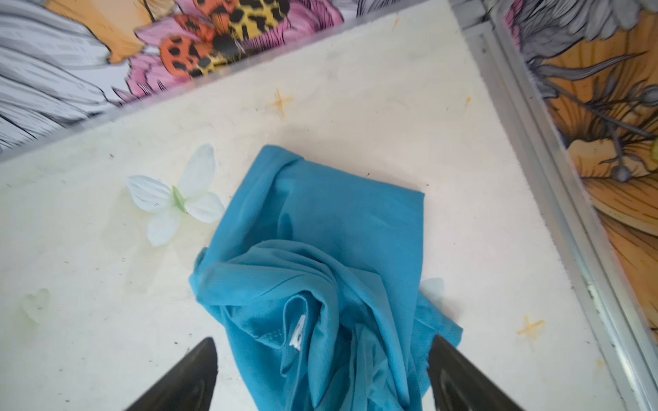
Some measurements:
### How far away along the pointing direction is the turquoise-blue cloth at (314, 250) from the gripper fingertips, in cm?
Approximately 7.3 cm.

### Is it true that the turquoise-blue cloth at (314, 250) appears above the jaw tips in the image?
Yes.

